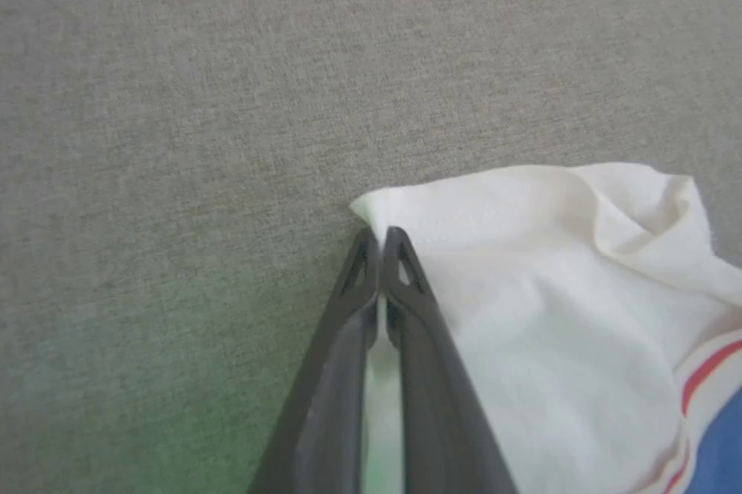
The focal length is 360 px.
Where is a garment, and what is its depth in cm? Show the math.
Position in the image: (616, 329)
Opposite edges: (521, 166), (695, 458)
Apparent size = sqrt((695 - 521)**2 + (458 - 166)**2) = 340 px
Real size ~ 11.4 cm
Distance = focal length * real size / apparent size = 360 * 11.4 / 340 = 12.1 cm
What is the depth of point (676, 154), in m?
0.127
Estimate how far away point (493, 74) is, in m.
0.122
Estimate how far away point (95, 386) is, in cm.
8.4
